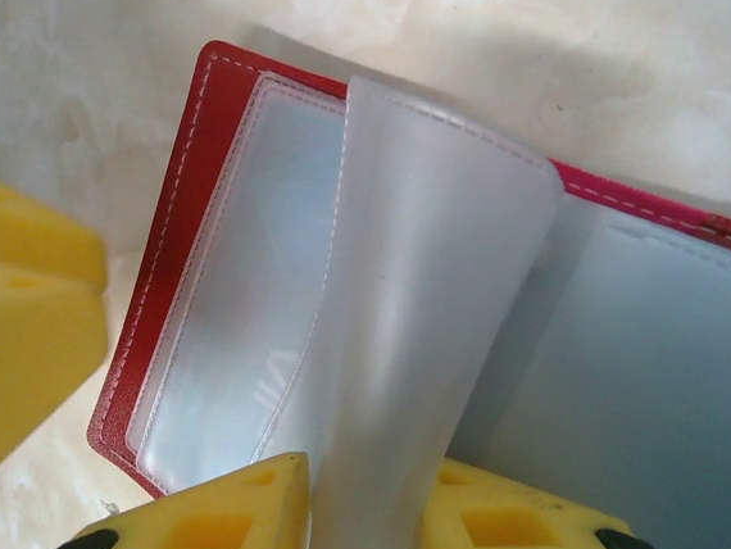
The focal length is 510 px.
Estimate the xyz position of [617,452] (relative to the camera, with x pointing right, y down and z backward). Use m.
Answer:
(0.041, 0.029, -0.082)

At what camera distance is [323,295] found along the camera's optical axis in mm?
97

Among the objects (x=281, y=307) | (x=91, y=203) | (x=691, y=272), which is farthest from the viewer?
(x=91, y=203)

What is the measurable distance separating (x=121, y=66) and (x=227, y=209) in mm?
64

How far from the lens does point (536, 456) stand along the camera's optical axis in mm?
87

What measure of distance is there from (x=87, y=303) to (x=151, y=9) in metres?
0.089

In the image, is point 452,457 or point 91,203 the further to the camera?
point 91,203

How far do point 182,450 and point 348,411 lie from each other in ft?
0.172

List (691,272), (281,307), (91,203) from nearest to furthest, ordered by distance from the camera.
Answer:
(691,272) → (281,307) → (91,203)

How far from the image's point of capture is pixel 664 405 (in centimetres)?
8.0

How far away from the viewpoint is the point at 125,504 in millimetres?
132

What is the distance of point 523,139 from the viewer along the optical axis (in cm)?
9.2

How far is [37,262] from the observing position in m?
0.109

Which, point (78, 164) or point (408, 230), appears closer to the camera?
point (408, 230)

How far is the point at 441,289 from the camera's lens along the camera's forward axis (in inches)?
3.29

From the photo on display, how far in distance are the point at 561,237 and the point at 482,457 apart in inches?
1.63

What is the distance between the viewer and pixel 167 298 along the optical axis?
4.63 inches

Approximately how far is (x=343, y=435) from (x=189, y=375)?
48 mm

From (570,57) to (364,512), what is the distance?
8.5 cm

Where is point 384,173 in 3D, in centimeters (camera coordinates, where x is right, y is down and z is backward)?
(0.3, -1.8, -9.0)

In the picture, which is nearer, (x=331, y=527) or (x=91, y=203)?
(x=331, y=527)

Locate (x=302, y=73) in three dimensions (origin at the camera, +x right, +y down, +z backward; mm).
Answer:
(-13, -41, -104)

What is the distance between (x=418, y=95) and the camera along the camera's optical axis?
101 mm
